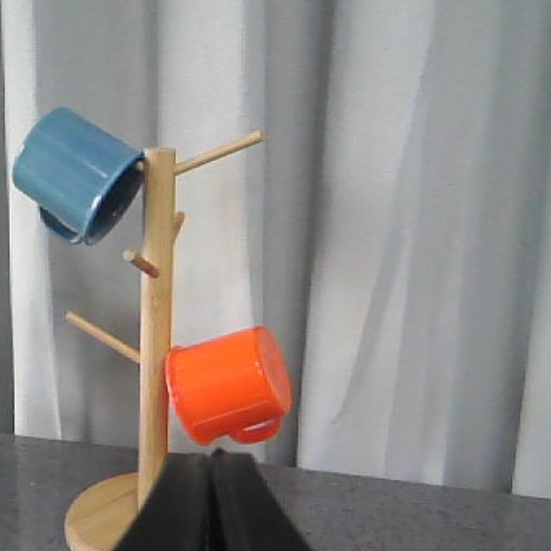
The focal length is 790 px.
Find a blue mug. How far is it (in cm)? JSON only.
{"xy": [84, 176], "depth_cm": 51.9}
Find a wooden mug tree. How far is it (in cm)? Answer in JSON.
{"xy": [105, 508], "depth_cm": 62.0}
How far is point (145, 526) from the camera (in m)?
0.09
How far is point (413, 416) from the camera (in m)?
0.68
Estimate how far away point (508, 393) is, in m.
0.68
